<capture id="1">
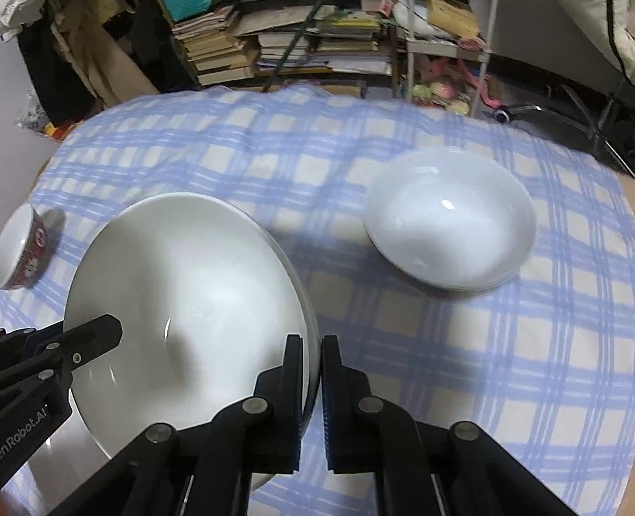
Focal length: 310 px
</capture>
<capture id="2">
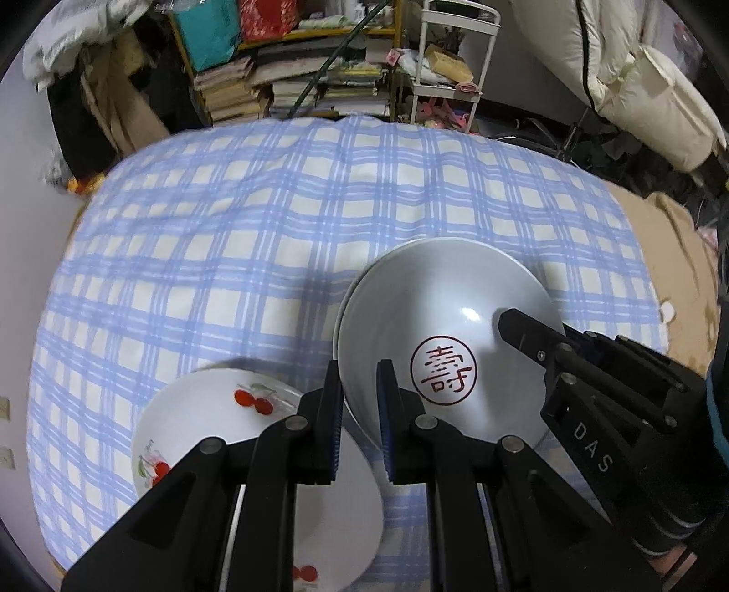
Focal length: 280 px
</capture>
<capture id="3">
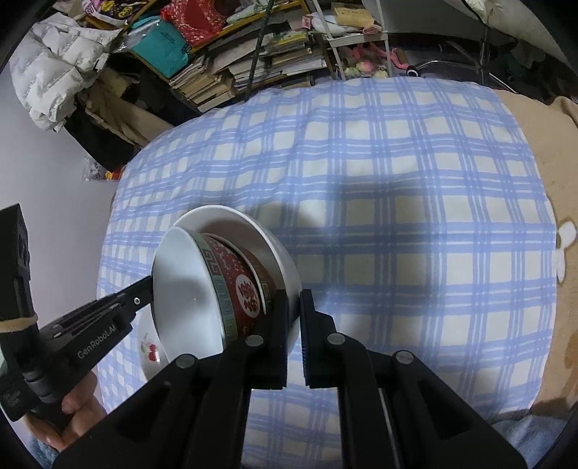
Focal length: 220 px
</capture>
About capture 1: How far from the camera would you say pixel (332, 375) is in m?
0.091
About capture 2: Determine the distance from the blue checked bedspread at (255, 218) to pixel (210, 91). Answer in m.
0.841
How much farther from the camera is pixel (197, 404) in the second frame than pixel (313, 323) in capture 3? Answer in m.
0.077
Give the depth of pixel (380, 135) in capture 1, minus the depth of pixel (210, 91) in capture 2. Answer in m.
-0.382
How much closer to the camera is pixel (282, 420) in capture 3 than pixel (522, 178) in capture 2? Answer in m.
0.088
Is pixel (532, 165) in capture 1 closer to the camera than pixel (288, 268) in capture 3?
no
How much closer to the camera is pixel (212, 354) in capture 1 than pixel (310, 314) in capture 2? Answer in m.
0.056
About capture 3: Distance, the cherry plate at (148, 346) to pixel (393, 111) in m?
0.475
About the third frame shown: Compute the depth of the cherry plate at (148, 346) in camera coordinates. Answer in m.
0.261
